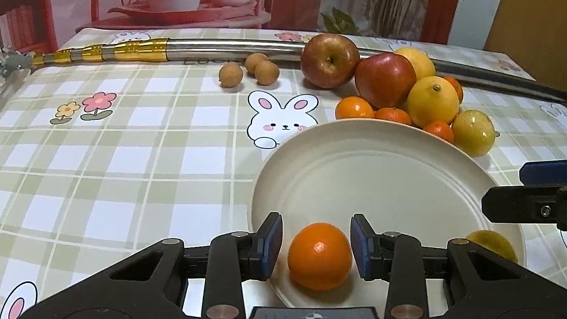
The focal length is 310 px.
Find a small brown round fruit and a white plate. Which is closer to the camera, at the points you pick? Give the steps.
Small brown round fruit: pixel (231, 75), depth ≈ 30.0 cm
White plate: pixel (394, 173), depth ≈ 23.8 cm
Comparison: 23.8 < 30.0
Closer to the camera: white plate
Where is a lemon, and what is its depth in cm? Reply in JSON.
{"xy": [433, 97], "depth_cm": 26.2}
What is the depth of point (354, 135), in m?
0.249
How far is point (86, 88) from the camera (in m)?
0.280
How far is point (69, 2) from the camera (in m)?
0.460
